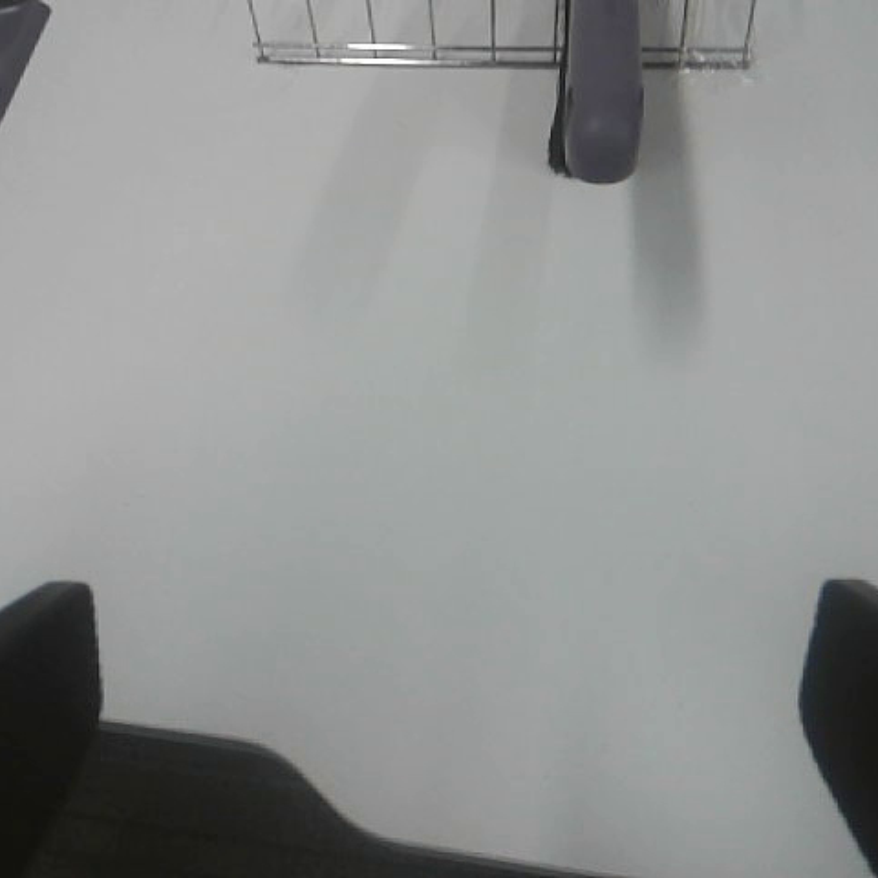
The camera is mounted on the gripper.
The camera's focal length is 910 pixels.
Where's the brush near [604, 81] relative to you, gripper frame, all three ways (meters)? Tell me briefly. That's 0.057 m right, 0.064 m up and 0.231 m forward.
